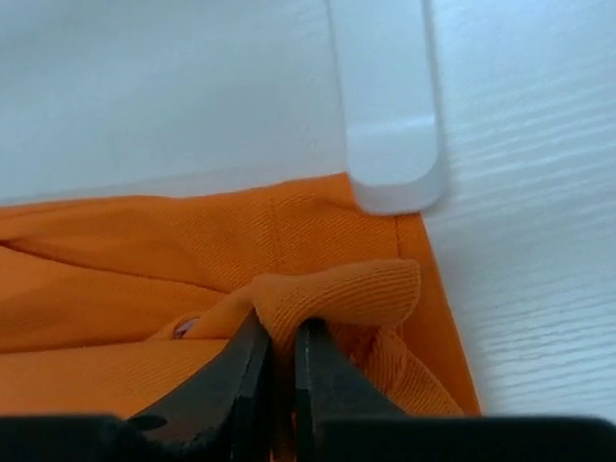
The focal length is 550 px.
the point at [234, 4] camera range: 194 millimetres
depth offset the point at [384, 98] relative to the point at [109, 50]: -30 millimetres
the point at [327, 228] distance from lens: 190 millimetres
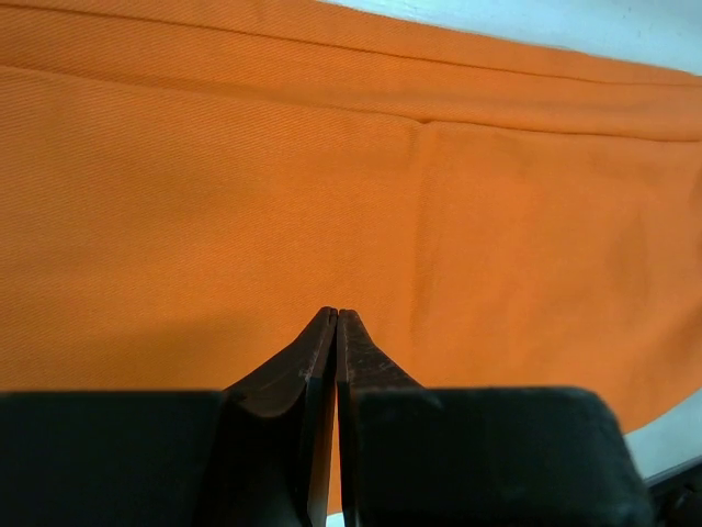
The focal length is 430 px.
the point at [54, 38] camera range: 166 millimetres
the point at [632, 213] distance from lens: 323 millimetres
